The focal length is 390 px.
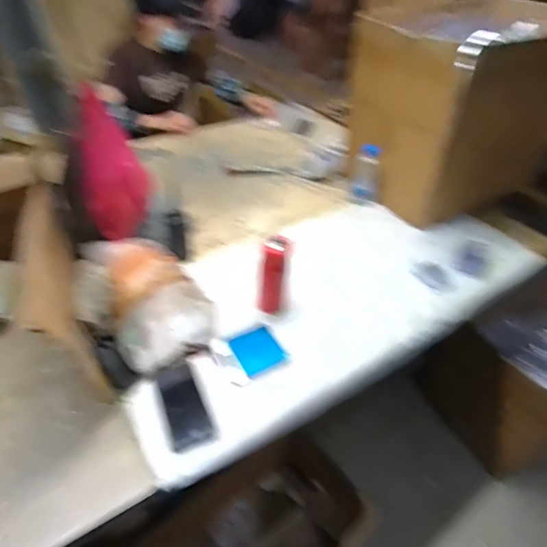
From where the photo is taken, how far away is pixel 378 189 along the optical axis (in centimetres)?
126.4

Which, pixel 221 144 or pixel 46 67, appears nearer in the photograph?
pixel 46 67

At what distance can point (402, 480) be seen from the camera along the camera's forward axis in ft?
4.430

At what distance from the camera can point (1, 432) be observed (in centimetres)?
68.7

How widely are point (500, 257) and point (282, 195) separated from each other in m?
0.671

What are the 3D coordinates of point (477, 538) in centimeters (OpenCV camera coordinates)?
(59.0, 76.6, 113.4)

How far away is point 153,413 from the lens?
0.708m

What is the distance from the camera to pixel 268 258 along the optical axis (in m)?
0.797

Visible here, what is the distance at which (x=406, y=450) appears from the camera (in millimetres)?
1401

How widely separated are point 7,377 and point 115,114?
1.040 meters

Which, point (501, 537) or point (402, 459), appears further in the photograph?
point (402, 459)

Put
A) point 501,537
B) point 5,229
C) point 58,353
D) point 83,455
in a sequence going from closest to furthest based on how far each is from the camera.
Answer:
point 83,455
point 58,353
point 5,229
point 501,537

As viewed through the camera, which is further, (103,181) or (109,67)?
(109,67)

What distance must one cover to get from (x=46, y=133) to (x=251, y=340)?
544 millimetres

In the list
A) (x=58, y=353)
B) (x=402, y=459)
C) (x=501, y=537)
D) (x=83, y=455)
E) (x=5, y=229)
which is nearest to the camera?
(x=83, y=455)

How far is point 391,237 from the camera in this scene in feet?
3.622

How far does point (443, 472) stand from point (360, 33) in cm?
137.3

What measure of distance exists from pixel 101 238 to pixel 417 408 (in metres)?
1.231

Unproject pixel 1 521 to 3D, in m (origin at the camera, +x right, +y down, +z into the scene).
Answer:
(-0.397, 0.362, 0.573)

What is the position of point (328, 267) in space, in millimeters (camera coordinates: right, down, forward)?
(144, -15, 1023)

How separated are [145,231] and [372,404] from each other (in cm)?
104.3

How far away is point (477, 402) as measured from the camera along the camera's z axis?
4.522ft

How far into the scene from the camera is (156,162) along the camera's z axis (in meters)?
1.300
